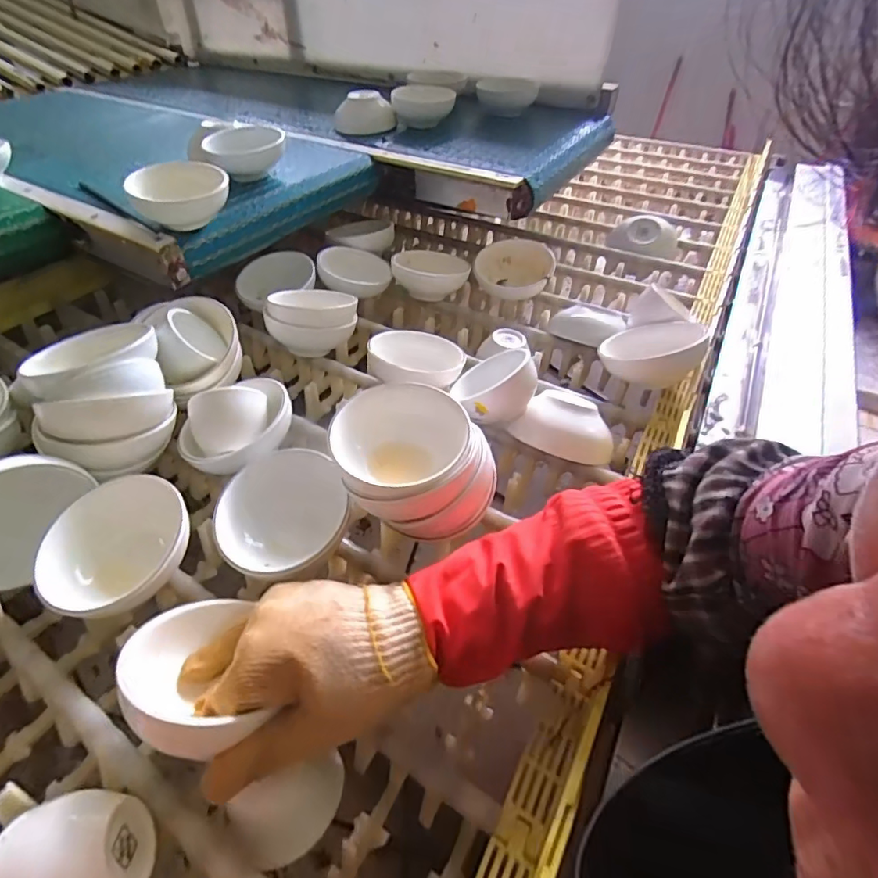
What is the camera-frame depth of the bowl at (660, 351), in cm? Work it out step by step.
Edges: (599, 359), (709, 341)
True span across the view: about 13.1 cm
Apparent span = sqrt((709 - 599)^2 + (359 - 341)^2) = 111 px
Focal length: about 520 px
Depth = focal length * true span / apparent span = 520 * 13.1 / 111 = 61.4 cm
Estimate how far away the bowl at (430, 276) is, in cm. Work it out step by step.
Edges: (390, 267), (468, 278)
True span across the view: about 12.0 cm
Apparent span = sqrt((468 - 390)^2 + (278 - 267)^2) = 79 px
Depth = focal length * true span / apparent span = 520 * 12.0 / 79 = 79.0 cm
